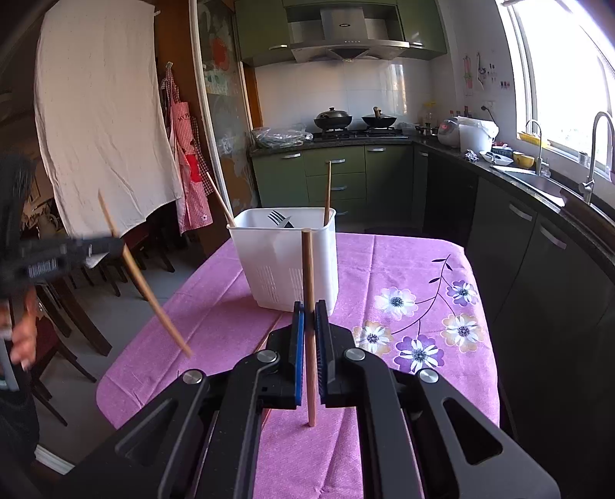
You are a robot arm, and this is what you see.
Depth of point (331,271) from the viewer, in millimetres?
325 millimetres
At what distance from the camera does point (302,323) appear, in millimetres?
110 millimetres
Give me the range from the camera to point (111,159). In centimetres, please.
74.7 centimetres
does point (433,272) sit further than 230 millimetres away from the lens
yes
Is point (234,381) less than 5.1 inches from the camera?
yes
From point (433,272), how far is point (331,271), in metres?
0.229 metres
